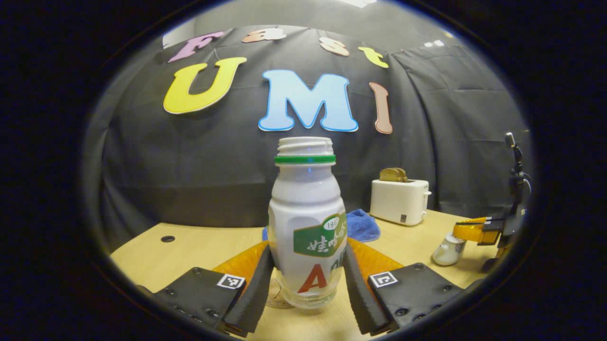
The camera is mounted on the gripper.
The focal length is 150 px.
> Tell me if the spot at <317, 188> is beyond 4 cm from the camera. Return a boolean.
True
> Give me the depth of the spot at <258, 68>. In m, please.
0.427 m
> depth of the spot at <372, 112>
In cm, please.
58.8 cm
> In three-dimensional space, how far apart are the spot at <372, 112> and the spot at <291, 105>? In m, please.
0.370 m
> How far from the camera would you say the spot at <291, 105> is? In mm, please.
470 mm
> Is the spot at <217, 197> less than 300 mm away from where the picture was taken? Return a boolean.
False
